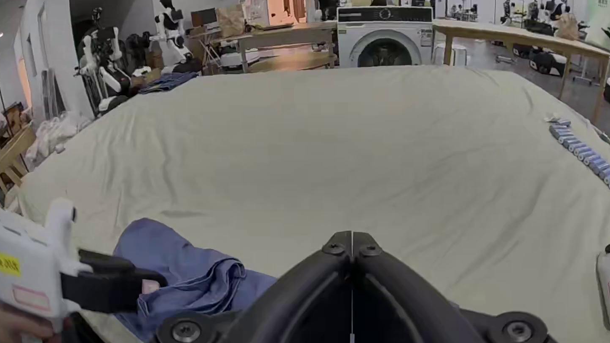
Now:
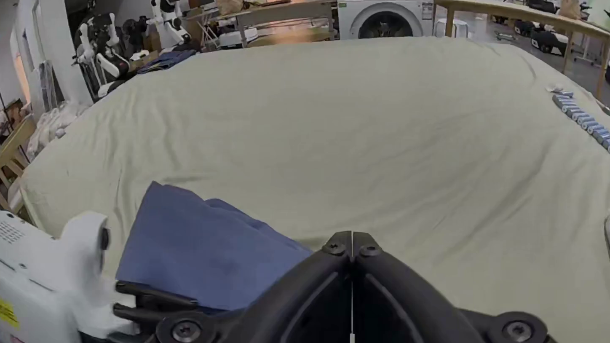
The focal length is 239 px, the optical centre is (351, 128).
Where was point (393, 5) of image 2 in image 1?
[393, 32]
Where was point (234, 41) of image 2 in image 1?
[235, 61]
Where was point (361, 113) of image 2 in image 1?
[358, 149]
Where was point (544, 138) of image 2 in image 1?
[540, 172]
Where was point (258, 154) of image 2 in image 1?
[255, 190]
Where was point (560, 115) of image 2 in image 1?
[557, 146]
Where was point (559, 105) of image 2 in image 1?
[556, 136]
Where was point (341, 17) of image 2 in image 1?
[341, 43]
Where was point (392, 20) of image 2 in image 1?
[391, 47]
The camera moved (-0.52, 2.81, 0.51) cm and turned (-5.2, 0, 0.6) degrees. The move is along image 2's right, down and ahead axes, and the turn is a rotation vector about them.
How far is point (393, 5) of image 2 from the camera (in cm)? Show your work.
Same point in image 1: (393, 32)
Lens distortion: too large to triangulate
Estimated depth ≈ 128.5 cm
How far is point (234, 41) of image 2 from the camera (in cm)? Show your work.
Same point in image 1: (235, 61)
Lens distortion: too large to triangulate
Estimated depth ≈ 345.7 cm
